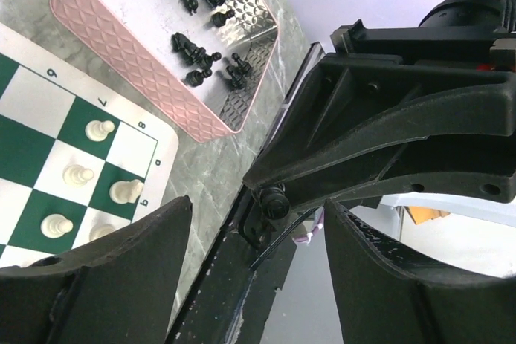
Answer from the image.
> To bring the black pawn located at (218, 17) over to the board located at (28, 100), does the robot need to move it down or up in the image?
Down
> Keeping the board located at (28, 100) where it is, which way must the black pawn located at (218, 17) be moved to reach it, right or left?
Left
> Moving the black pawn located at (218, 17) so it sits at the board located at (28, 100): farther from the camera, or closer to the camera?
Closer
